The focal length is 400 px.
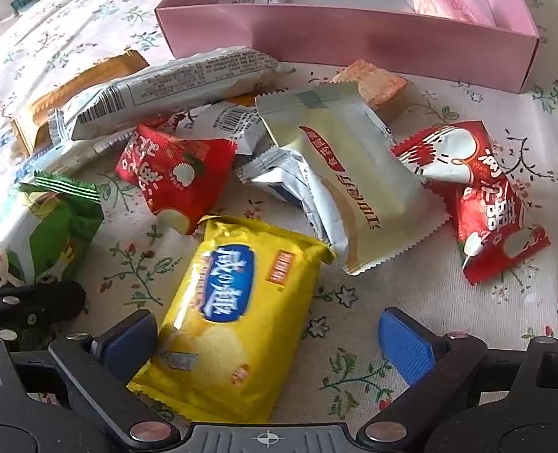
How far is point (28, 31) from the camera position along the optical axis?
0.37 meters

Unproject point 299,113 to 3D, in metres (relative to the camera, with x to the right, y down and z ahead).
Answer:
(0.009, -0.050, 0.173)

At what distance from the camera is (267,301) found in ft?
0.48

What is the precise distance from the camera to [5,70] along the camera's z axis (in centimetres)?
32.3

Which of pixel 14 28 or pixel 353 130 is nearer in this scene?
pixel 353 130

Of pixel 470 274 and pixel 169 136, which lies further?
pixel 169 136

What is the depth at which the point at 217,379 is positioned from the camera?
13.3cm

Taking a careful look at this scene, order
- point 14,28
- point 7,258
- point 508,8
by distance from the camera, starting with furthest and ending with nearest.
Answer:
point 14,28, point 508,8, point 7,258

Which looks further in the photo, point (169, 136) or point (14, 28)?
point (14, 28)

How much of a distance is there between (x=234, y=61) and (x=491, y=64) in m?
0.16

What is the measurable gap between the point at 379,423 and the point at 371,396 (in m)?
0.09

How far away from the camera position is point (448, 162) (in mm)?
160

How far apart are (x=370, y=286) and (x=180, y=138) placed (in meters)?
0.11

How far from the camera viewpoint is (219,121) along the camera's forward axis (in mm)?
201

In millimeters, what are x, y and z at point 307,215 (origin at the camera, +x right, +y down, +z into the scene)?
(12, -5, 169)

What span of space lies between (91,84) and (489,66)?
0.25 meters

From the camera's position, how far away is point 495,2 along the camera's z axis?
0.26 metres

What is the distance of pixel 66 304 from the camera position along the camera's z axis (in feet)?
0.53

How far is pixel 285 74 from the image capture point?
0.806ft

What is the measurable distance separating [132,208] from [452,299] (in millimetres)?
163

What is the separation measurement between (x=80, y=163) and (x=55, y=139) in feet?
0.12

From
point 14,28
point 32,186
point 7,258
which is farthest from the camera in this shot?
point 14,28

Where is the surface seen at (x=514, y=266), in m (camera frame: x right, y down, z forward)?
(0.107, 0.019, 0.160)
